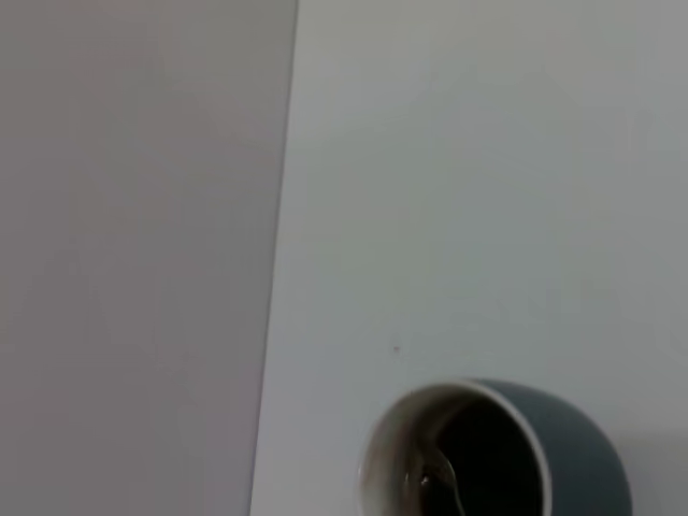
[request] Report the depth value at the point at 593,400.
[reply] Roughly 11.9 inches.
[request] Report the depth value at the point at 152,215.
[reply] Roughly 14.9 inches.
[request] Report the depth value at the point at 315,369.
[reply] Roughly 16.3 inches.
